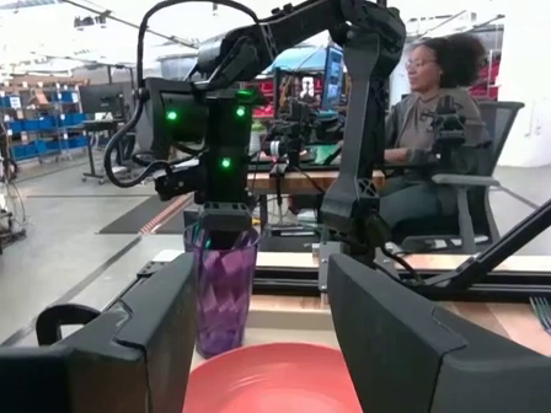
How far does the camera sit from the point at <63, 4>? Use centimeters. It's 467 cm away.
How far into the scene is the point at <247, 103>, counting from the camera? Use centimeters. It's roughly 42 cm from the lens.
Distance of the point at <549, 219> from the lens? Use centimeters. 56 cm.
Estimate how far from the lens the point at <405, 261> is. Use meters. About 0.66 m.
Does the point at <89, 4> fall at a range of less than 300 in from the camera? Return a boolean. True
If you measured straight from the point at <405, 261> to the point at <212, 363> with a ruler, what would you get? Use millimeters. Estimated: 387 mm.
